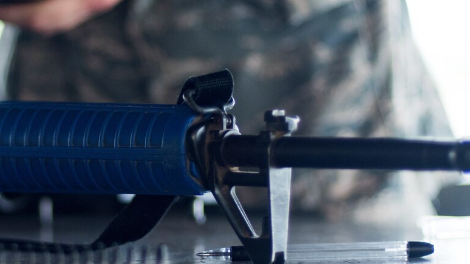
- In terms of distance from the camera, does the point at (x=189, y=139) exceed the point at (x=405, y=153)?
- yep
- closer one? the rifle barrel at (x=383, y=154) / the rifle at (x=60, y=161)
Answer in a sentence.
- The rifle barrel is nearer.
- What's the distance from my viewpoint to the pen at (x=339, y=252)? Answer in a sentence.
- The camera is 800 millimeters from the pen at (x=339, y=252).
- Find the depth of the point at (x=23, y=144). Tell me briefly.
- Somewhere near 841 millimeters.
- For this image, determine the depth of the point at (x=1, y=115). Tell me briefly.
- Maybe 856 millimeters.
